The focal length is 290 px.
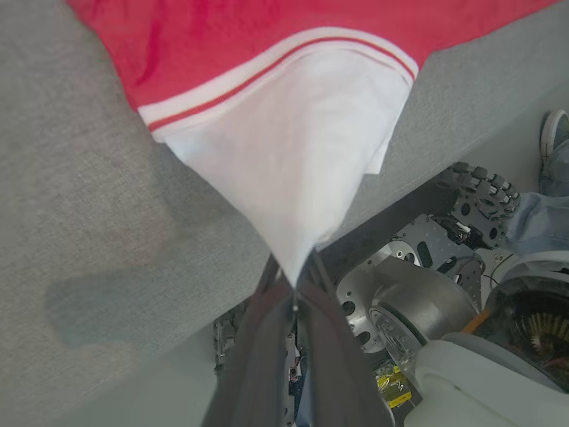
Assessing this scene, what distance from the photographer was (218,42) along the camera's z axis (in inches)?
5.50

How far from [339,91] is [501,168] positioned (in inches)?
30.05

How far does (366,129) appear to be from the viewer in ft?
0.43

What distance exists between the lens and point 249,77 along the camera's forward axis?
5.58 inches

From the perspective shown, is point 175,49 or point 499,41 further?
point 499,41

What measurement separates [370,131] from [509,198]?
1.683 feet

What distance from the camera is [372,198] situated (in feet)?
0.79

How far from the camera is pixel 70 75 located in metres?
0.14

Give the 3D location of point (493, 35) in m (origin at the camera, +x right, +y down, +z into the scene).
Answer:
(0.172, -0.147, 0.224)

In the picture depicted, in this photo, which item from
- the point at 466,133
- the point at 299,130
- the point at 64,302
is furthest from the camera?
the point at 466,133

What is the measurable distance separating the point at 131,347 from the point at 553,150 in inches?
40.41

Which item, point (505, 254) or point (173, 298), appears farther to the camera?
point (505, 254)

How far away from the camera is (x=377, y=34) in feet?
0.52

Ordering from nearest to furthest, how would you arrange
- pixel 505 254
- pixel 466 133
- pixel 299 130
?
pixel 299 130
pixel 466 133
pixel 505 254

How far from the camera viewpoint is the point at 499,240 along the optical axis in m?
0.55

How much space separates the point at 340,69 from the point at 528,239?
73.5 cm

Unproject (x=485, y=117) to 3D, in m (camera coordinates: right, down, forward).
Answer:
(0.183, -0.087, 0.254)

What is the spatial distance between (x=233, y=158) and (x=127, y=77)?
0.06m

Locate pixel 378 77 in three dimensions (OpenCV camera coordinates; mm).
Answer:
(48, -69, 145)

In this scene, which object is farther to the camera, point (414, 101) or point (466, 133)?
point (466, 133)

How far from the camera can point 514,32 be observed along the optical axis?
9.14 inches

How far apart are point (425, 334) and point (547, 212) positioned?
0.51 m

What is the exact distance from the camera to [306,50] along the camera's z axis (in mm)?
143
